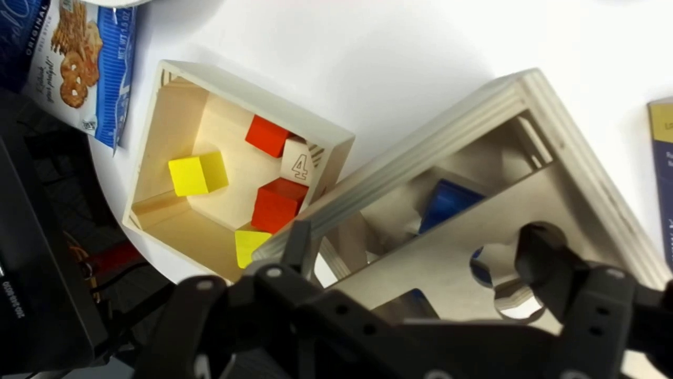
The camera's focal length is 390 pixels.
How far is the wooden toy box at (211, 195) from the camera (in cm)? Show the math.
True span: about 13.8 cm
Edges: (183, 255), (263, 90)
Span in the image = sqrt((263 - 183)^2 + (255 - 90)^2) = 183 px
Distance from the camera = focal length * true span / span in the image = 390 * 13.8 / 183 = 29.4 cm
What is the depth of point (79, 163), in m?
1.331
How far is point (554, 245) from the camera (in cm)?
13.5
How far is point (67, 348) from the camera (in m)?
0.308
